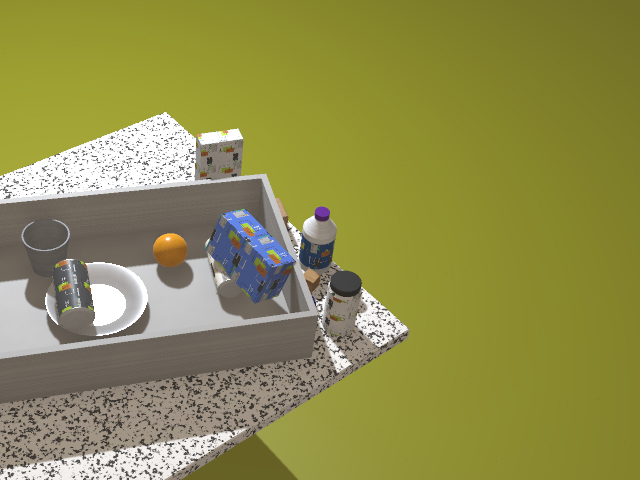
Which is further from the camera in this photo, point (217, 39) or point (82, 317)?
point (217, 39)

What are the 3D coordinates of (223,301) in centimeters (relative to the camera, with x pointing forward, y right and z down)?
(202.4, -19.0, 12.1)

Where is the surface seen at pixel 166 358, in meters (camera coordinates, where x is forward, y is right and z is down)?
(1.834, -0.273, 0.211)

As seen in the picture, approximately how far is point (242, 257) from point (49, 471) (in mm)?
527

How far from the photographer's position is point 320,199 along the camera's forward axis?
3459 mm

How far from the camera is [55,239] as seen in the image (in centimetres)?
203.7

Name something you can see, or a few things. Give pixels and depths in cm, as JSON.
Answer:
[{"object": "box", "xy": [250, 255], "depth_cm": 194.5}, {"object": "jar", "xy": [342, 303], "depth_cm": 192.5}]

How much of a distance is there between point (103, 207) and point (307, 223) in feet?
1.345

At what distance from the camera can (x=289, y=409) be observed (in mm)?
1880

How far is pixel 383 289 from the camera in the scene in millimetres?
3187

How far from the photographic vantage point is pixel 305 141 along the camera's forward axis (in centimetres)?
367.7

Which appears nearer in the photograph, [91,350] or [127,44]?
[91,350]

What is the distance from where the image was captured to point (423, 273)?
3258mm

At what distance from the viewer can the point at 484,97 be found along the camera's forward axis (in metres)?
4.003

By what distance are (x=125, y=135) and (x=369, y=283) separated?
3.587ft

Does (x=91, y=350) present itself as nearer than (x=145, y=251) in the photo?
Yes

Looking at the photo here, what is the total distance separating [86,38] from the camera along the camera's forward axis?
398.7cm

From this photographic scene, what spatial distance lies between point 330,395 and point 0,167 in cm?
137.9
